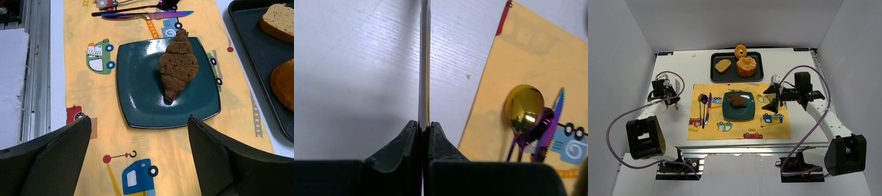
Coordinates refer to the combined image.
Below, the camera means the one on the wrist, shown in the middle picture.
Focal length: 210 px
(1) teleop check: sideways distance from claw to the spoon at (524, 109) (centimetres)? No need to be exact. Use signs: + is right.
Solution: 10
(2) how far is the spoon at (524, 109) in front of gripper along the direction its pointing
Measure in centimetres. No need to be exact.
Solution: 5
